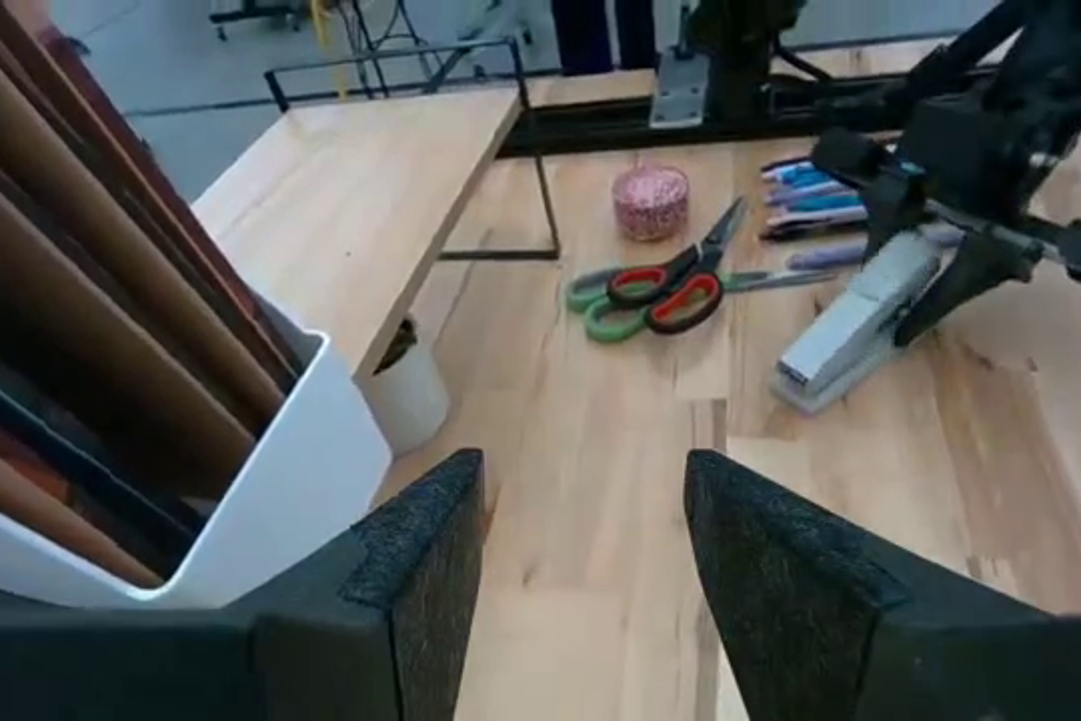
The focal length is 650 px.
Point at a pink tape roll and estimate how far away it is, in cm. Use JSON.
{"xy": [653, 189], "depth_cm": 52.6}
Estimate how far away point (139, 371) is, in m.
0.161
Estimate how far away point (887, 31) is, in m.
2.324
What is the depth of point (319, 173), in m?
0.432
